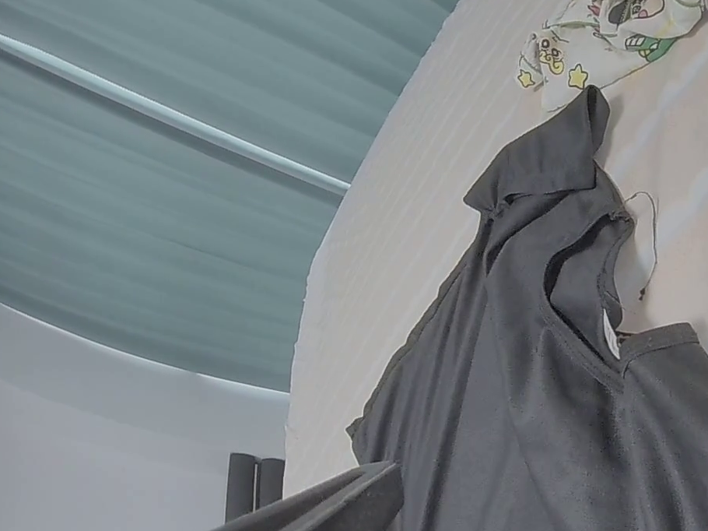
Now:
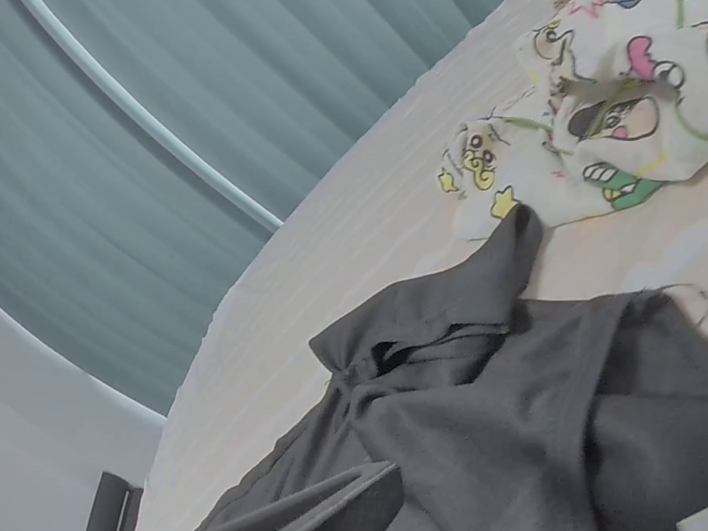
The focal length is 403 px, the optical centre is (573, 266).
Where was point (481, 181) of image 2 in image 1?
[555, 69]
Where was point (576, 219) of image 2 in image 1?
[627, 73]
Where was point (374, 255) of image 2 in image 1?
[475, 152]
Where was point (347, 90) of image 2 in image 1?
[379, 51]
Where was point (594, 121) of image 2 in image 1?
[625, 10]
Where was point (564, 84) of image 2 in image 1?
out of view
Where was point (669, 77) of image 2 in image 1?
out of view
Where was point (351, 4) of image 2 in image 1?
out of view
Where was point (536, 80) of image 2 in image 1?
out of view
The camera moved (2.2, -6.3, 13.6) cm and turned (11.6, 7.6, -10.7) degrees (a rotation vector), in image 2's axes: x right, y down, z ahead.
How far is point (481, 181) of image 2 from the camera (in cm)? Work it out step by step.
Match in image 1: (555, 69)
Lens distortion: too large to triangulate
Depth by eye: about 25.8 cm
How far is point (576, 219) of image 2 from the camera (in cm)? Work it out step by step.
Match in image 1: (627, 73)
Lens distortion: too large to triangulate
Depth by eye: about 21.5 cm
